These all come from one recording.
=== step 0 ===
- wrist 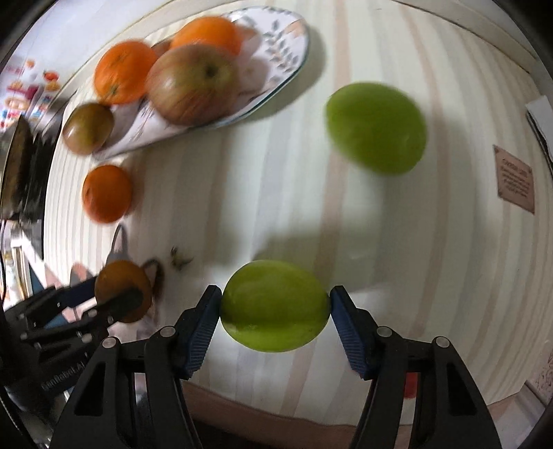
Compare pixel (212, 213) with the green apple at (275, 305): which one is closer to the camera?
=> The green apple at (275, 305) is nearer the lens.
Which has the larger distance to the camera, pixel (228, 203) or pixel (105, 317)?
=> I'd go with pixel (228, 203).
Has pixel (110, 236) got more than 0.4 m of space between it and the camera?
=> No.
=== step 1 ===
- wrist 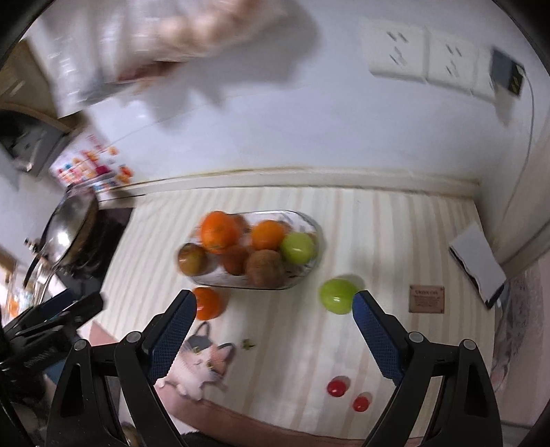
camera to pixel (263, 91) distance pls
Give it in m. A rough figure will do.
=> Close to 0.31 m.
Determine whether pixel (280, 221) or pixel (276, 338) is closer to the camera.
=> Pixel (276, 338) is closest.
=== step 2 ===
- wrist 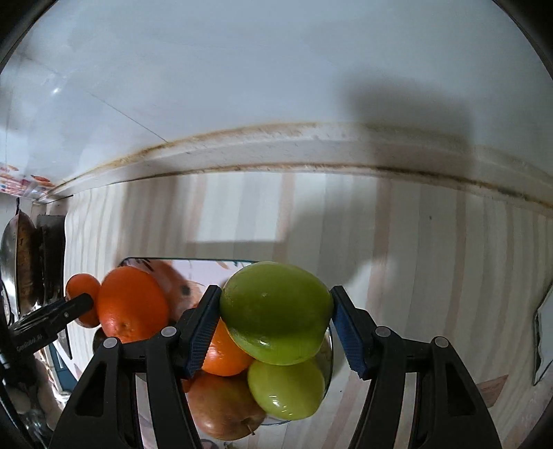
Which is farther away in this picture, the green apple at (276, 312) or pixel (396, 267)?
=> Pixel (396, 267) is further.
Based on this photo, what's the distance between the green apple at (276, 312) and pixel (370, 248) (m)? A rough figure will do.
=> They're about 0.11 m apart.
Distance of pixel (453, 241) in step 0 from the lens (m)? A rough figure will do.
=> Approximately 0.11 m.
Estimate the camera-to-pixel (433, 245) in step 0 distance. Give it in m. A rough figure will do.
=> Estimated at 0.12 m.
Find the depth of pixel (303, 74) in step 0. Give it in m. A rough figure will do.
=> 0.14 m from the camera.
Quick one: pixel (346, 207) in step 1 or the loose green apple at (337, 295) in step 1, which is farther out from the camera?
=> Looks like pixel (346, 207) in step 1.
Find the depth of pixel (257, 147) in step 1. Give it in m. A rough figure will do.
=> Roughly 0.43 m from the viewpoint.
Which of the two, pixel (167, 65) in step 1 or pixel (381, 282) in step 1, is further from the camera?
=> Pixel (381, 282) in step 1 is farther.
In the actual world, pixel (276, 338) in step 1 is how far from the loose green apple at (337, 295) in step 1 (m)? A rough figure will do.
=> It comes to 0.13 m.
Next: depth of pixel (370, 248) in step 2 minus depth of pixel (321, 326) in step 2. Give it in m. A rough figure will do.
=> By about 0.07 m.
